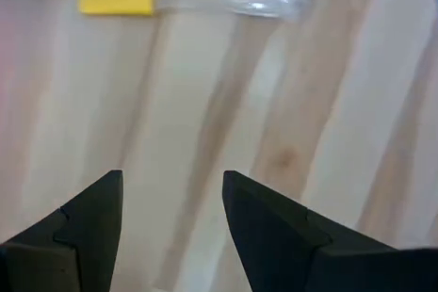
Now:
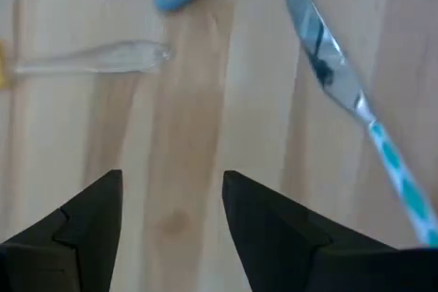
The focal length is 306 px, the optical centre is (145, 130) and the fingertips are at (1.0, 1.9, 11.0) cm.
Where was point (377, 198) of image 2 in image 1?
out of view
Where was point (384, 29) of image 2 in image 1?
out of view
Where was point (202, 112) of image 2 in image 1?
[330, 62]
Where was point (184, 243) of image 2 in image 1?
[289, 178]
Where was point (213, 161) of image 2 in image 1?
[331, 108]
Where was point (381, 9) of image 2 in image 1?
out of view
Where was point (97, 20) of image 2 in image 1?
out of view
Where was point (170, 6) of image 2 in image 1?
out of view
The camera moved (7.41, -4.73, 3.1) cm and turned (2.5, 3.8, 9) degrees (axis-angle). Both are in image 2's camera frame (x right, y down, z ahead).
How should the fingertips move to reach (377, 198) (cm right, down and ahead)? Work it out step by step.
Match in image 1: out of view, so can't triangulate
Estimated depth ≈ 19.5 cm
Right of the camera = (x - centre x) * depth / focal length = (377 - 145) * 19.5 / 306 = 14.8 cm
Down from the camera = (y - centre y) * depth / focal length = (198 - 130) * 19.5 / 306 = 4.3 cm
Offset = (right, down, depth) - fingertips = (14.8, 4.3, 19.5) - (1.0, 1.9, 11.0) = (13.8, 2.4, 8.5) cm
Between the fingers? no
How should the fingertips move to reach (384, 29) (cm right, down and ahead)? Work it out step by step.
Match in image 1: out of view, so can't triangulate
Estimated depth ≈ 18.7 cm
Right of the camera ≈ 14.8 cm
Down from the camera ≈ -6.2 cm
Offset = (right, down, depth) - fingertips = (14.8, -6.2, 18.7) - (1.0, 1.9, 11.0) = (13.8, -8.1, 7.7) cm
Between the fingers? no
